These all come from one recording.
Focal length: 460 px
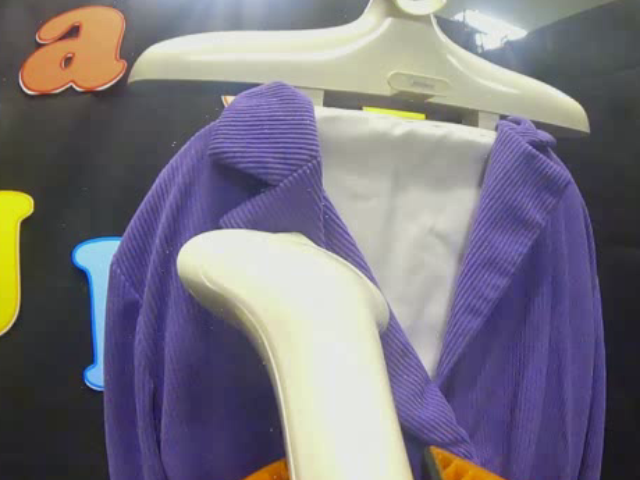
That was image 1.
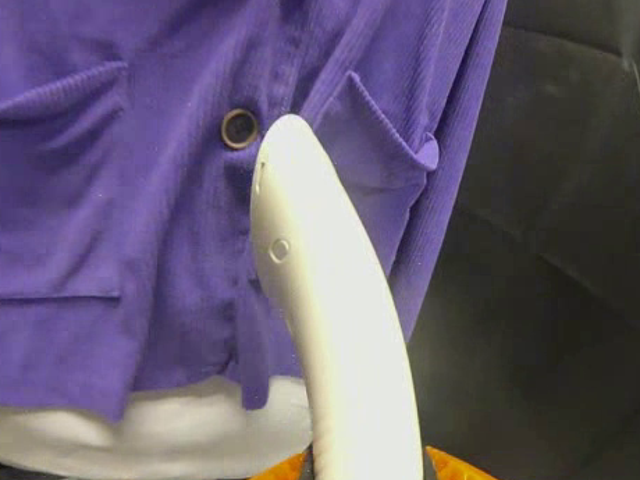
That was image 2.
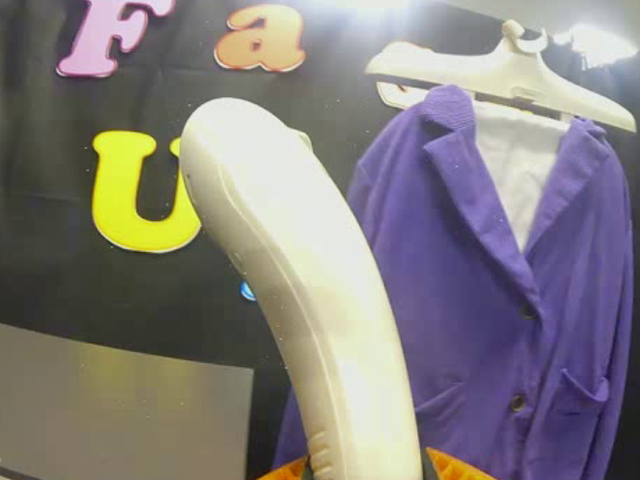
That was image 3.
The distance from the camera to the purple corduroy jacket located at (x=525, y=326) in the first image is 29.1 cm.
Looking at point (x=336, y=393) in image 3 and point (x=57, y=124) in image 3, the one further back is point (x=57, y=124) in image 3.
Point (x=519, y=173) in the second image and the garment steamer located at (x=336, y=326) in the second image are 59.6 cm apart.
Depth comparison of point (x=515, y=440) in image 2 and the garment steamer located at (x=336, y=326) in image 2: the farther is point (x=515, y=440) in image 2.
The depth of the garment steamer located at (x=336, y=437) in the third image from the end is 10.6 cm.
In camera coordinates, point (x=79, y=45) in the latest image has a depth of 96.1 cm.
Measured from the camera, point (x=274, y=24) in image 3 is 104.7 cm away.
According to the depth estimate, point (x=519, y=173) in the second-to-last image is 62.5 cm from the camera.
